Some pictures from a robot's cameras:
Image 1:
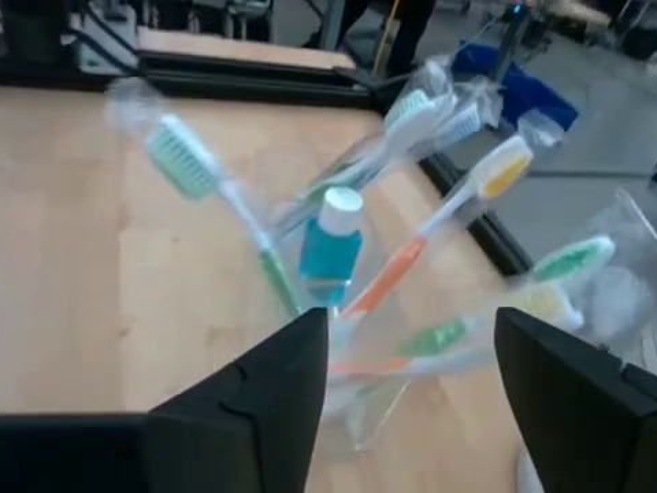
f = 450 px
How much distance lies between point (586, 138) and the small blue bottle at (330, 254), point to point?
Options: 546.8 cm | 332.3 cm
332.3 cm

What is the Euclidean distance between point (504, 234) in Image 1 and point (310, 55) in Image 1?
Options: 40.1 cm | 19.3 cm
40.1 cm

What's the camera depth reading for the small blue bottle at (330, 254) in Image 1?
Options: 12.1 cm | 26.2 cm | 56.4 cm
26.2 cm

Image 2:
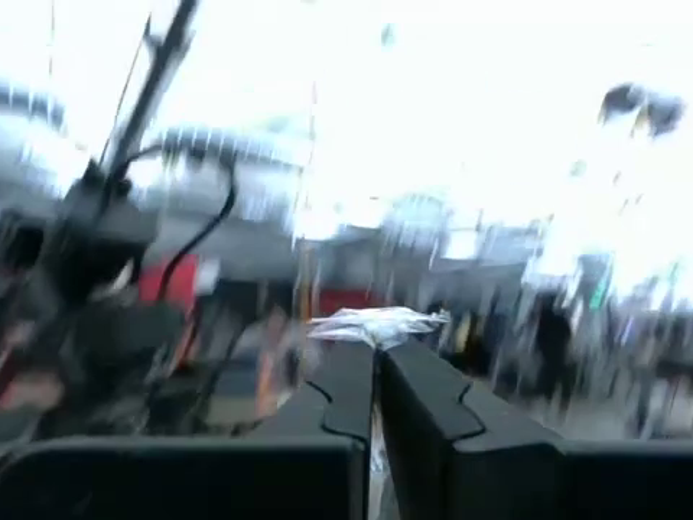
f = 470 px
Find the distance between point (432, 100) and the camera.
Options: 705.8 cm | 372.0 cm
372.0 cm

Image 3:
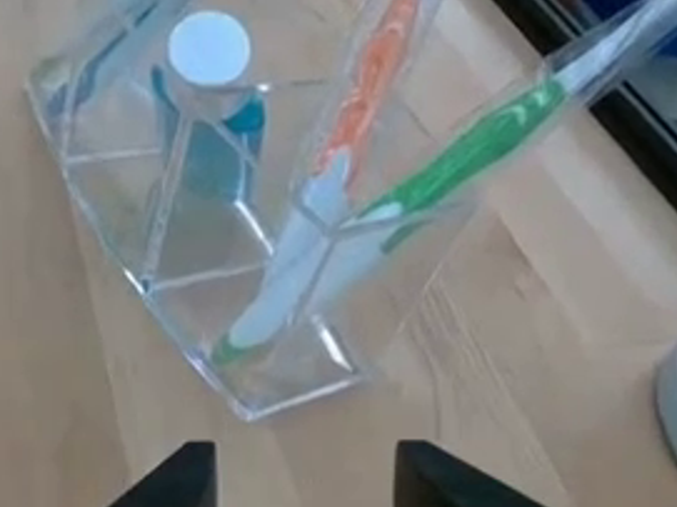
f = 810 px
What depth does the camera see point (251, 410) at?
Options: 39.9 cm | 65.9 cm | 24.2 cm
24.2 cm

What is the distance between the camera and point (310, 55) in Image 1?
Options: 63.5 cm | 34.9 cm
63.5 cm

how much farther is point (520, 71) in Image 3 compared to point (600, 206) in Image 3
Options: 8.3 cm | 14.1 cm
8.3 cm

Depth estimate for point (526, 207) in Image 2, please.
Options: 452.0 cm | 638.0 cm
452.0 cm

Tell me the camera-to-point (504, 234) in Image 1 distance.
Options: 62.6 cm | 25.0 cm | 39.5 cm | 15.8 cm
39.5 cm

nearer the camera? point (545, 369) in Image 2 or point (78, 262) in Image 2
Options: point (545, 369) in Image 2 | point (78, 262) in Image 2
point (78, 262) in Image 2

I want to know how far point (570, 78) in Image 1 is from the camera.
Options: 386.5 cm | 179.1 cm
386.5 cm

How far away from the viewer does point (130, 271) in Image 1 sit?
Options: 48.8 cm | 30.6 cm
30.6 cm

